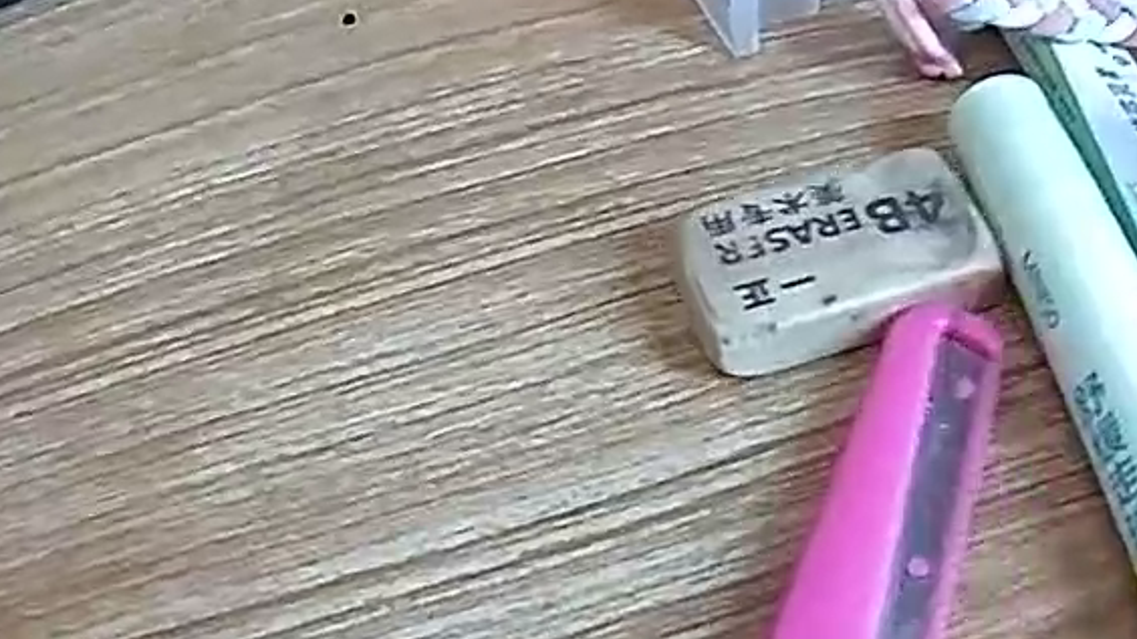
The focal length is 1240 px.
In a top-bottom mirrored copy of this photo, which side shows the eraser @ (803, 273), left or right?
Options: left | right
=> right
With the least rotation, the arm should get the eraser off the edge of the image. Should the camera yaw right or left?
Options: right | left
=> left
